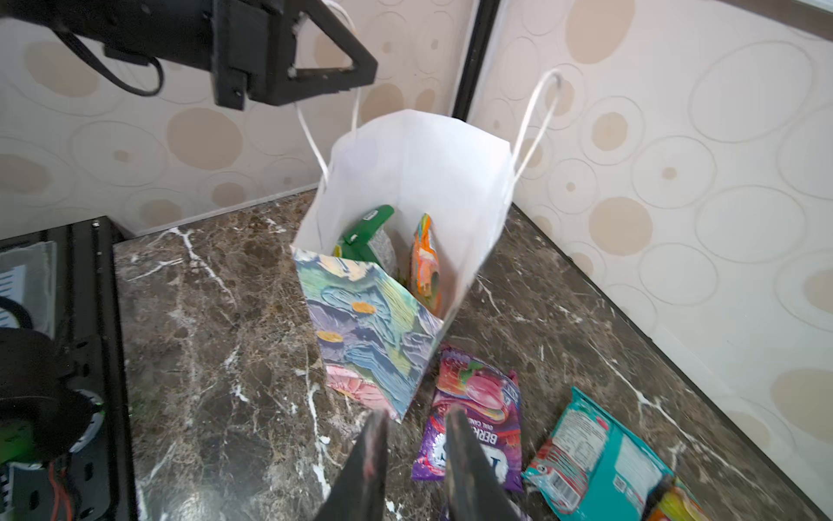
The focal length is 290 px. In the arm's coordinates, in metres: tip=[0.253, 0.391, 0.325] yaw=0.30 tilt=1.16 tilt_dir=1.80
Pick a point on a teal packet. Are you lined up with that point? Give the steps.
Teal packet: pixel (594, 469)
Where the gripper would land if it went straight down: (371, 490)
Gap right in the image ≈ 0.262 m
Gap up in the image ≈ 0.016 m
Image right, in the arm's axes = (cos(yaw), sin(yaw)) = (cos(0.30), sin(0.30)) = (0.955, 0.296)
Image up, in the arm's axes = (-sin(yaw), cos(yaw)) = (-0.296, 0.955)
Move = gap right × image right + gap up × image up = 0.262 × (0.955, 0.296) + 0.016 × (-0.296, 0.955) = (0.245, 0.093) m
New position = tip + move = (0.253, 0.391) + (0.245, 0.093) = (0.498, 0.484) m
Length of the move = √(0.245² + 0.093²) = 0.262 m
Lined up (within 0.02 m)? 0.262 ≥ 0.02, so no
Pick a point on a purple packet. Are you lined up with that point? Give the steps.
Purple packet: pixel (473, 384)
Where the gripper would land if it went straight down: (371, 490)
Gap right in the image ≈ 0.123 m
Gap up in the image ≈ 0.102 m
Image right, in the arm's axes = (cos(yaw), sin(yaw)) = (cos(0.30), sin(0.30)) = (0.955, 0.296)
Image up, in the arm's axes = (-sin(yaw), cos(yaw)) = (-0.296, 0.955)
Move = gap right × image right + gap up × image up = 0.123 × (0.955, 0.296) + 0.102 × (-0.296, 0.955) = (0.087, 0.134) m
New position = tip + move = (0.253, 0.391) + (0.087, 0.134) = (0.340, 0.525) m
Length of the move = √(0.087² + 0.134²) = 0.160 m
Lined up (within 0.02 m)? 0.160 ≥ 0.02, so no
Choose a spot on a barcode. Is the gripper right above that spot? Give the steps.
Barcode: pixel (571, 498)
Where the gripper would land if it went straight down: (371, 490)
Gap right in the image ≈ 0.224 m
Gap up in the image ≈ -0.009 m
Image right, in the arm's axes = (cos(yaw), sin(yaw)) = (cos(0.30), sin(0.30)) = (0.955, 0.296)
Image up, in the arm's axes = (-sin(yaw), cos(yaw)) = (-0.296, 0.955)
Move = gap right × image right + gap up × image up = 0.224 × (0.955, 0.296) + (-0.009) × (-0.296, 0.955) = (0.217, 0.058) m
New position = tip + move = (0.253, 0.391) + (0.217, 0.058) = (0.470, 0.449) m
Length of the move = √(0.217² + 0.058²) = 0.225 m
Lined up (within 0.02 m)? 0.225 ≥ 0.02, so no
